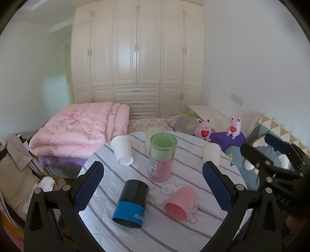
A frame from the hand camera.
Q: What's the minimum gripper opening that fits around the white paper cup seen at column 123, row 149?
A: 5.9 cm.
Q: When you look at this photo, can you tell me which of the two, the pink cup seen at column 180, row 199 or the white paper cup seen at column 123, row 149, is positioned farther away from the camera that took it?
A: The white paper cup.
Q: Give me the longest visible dimension of the white paper cup seen at column 123, row 149.
A: 10.4 cm.
Q: Between the pink cup seen at column 180, row 199 and the white paper cup seen at column 123, row 149, what's the distance?
A: 23.0 cm.
Q: the depth at the black-and-blue cup seen at column 131, row 203?
A: 20.1 cm.
